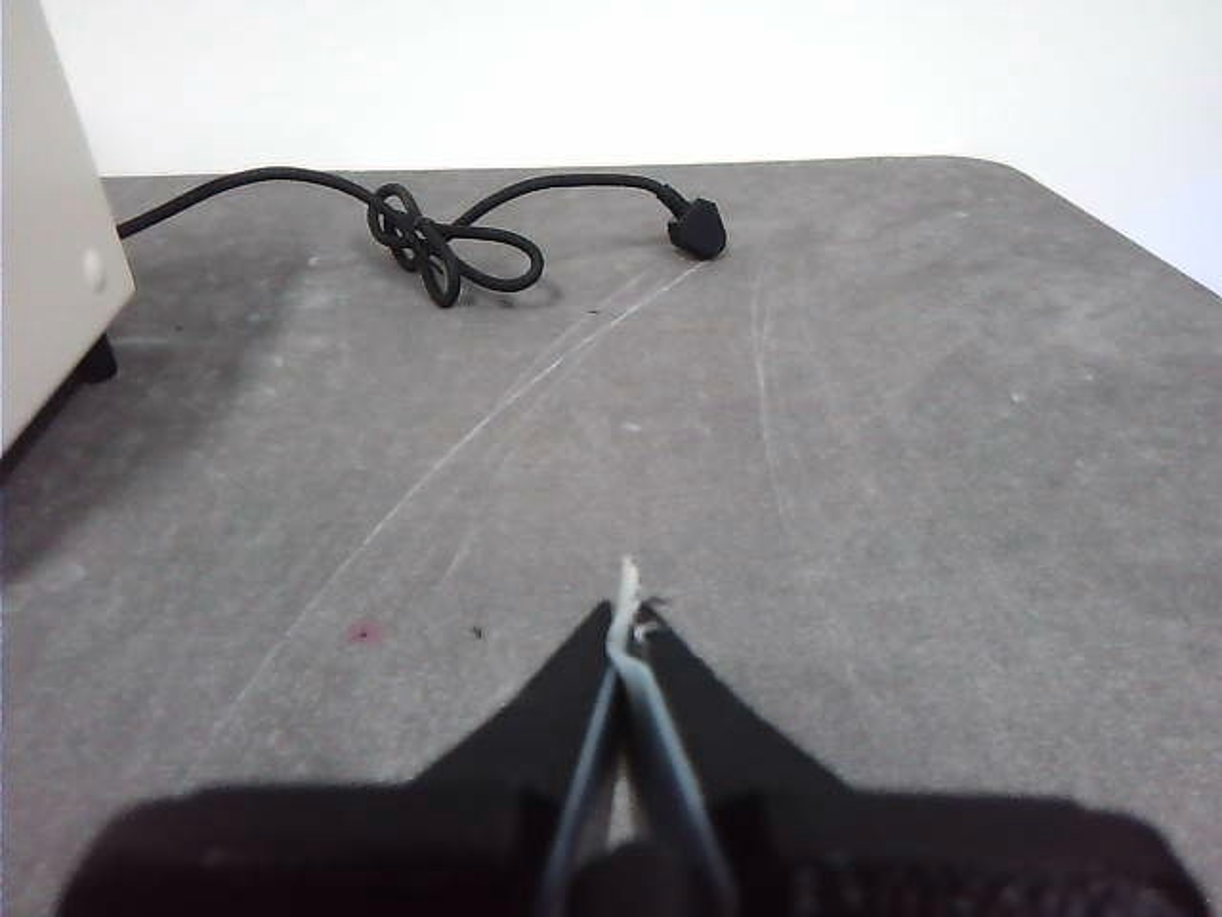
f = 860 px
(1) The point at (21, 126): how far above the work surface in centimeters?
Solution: 12.3 cm.
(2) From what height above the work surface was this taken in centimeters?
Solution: 20.9 cm.
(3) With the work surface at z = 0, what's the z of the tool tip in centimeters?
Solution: 11.2 cm.
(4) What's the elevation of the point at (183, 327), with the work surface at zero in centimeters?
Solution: 0.0 cm.
